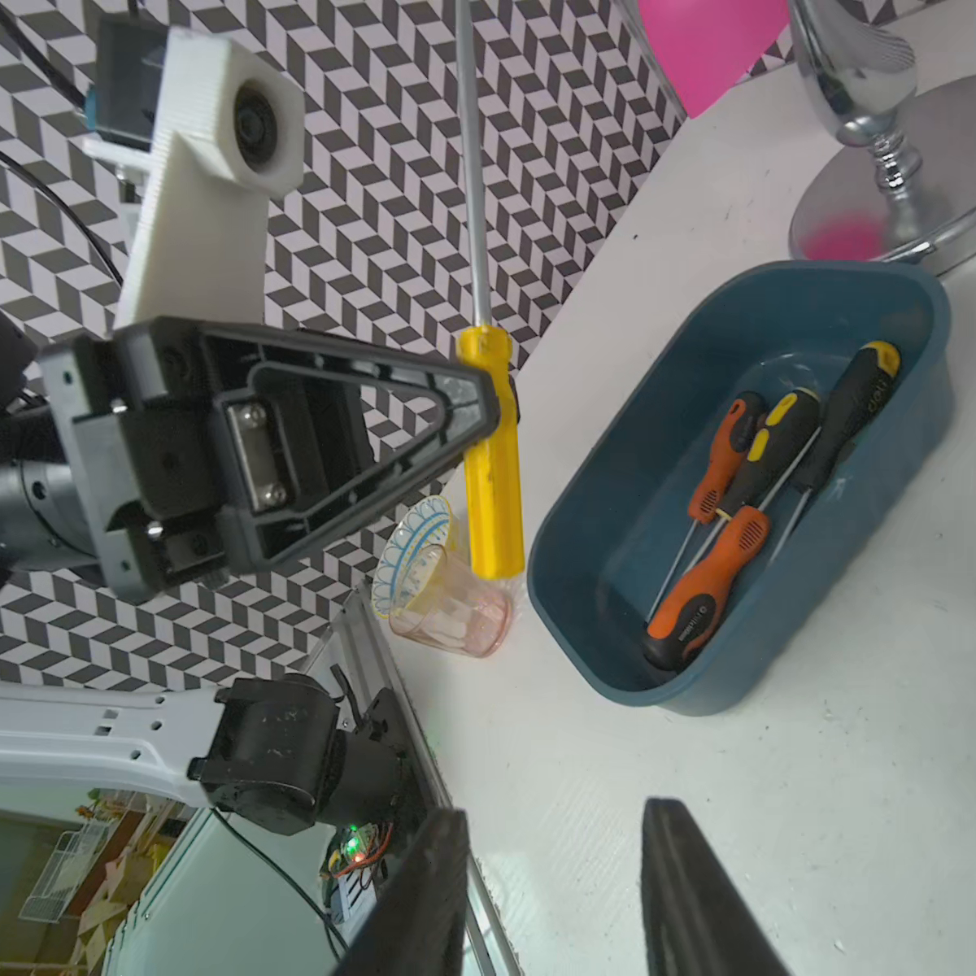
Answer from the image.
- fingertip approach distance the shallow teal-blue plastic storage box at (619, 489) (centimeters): 27.5
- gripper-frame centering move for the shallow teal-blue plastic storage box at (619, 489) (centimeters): 6.3 to the right, 6.6 down
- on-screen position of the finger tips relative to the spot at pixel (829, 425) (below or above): below
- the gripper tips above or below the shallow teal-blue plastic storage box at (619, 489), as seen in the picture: below
